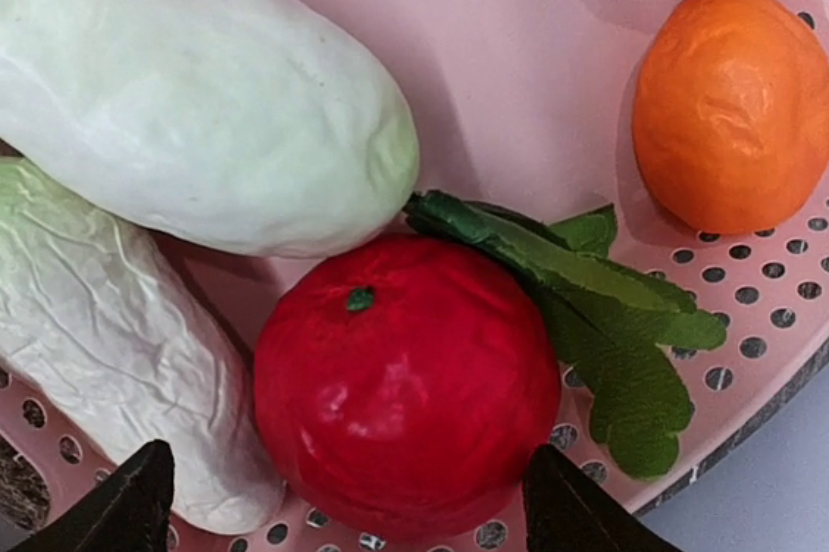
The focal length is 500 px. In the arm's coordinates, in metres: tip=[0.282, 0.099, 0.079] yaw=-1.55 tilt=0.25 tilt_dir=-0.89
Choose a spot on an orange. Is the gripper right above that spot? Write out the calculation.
Orange: pixel (729, 109)
Where the gripper would land: (349, 475)
Error right in the picture ~ 0.111 m
Error up in the picture ~ 0.074 m
Picture right, in the arm's axes = (cos(yaw), sin(yaw)) = (cos(-1.55), sin(-1.55)) = (0.021, -1.000)
Picture up, in the arm's axes = (-sin(yaw), cos(yaw)) = (1.000, 0.021)
Move = error right * picture right + error up * picture up = 0.111 * (0.021, -1.000) + 0.074 * (1.000, 0.021) = (0.076, -0.109) m
New position = tip + move = (0.282, 0.099) + (0.076, -0.109) = (0.358, -0.010) m
Distance to move = sqrt(0.076**2 + (-0.109)**2) = 0.133 m
Lined up (within 0.02 m)? 0.133 >= 0.02, so no
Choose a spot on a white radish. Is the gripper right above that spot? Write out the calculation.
White radish: pixel (156, 72)
Where the gripper would land: (349, 475)
Error right in the picture ~ -0.029 m
Error up in the picture ~ 0.079 m
Picture right, in the arm's axes = (cos(yaw), sin(yaw)) = (cos(-1.55), sin(-1.55)) = (0.021, -1.000)
Picture up, in the arm's axes = (-sin(yaw), cos(yaw)) = (1.000, 0.021)
Move = error right * picture right + error up * picture up = -0.029 * (0.021, -1.000) + 0.079 * (1.000, 0.021) = (0.078, 0.031) m
New position = tip + move = (0.282, 0.099) + (0.078, 0.031) = (0.360, 0.130) m
Distance to move = sqrt(0.078**2 + 0.031**2) = 0.084 m
Lined up (within 0.02 m)? 0.084 >= 0.02, so no
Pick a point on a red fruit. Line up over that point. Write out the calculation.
Red fruit: pixel (406, 380)
Where the gripper would land: (349, 475)
Error right in the picture ~ 0.011 m
Error up in the picture ~ 0.022 m
Picture right, in the arm's axes = (cos(yaw), sin(yaw)) = (cos(-1.55), sin(-1.55)) = (0.021, -1.000)
Picture up, in the arm's axes = (-sin(yaw), cos(yaw)) = (1.000, 0.021)
Move = error right * picture right + error up * picture up = 0.011 * (0.021, -1.000) + 0.022 * (1.000, 0.021) = (0.022, -0.011) m
New position = tip + move = (0.282, 0.099) + (0.022, -0.011) = (0.304, 0.088) m
Distance to move = sqrt(0.022**2 + (-0.011)**2) = 0.025 m
Lined up already (within 0.02 m)? 0.025 >= 0.02, so no
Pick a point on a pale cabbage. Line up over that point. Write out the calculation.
Pale cabbage: pixel (83, 307)
Where the gripper would land: (349, 475)
Error right in the picture ~ -0.052 m
Error up in the picture ~ 0.032 m
Picture right, in the arm's axes = (cos(yaw), sin(yaw)) = (cos(-1.55), sin(-1.55)) = (0.021, -1.000)
Picture up, in the arm's axes = (-sin(yaw), cos(yaw)) = (1.000, 0.021)
Move = error right * picture right + error up * picture up = -0.052 * (0.021, -1.000) + 0.032 * (1.000, 0.021) = (0.031, 0.053) m
New position = tip + move = (0.282, 0.099) + (0.031, 0.053) = (0.313, 0.152) m
Distance to move = sqrt(0.031**2 + 0.053**2) = 0.061 m
Lined up already (within 0.02 m)? 0.061 >= 0.02, so no
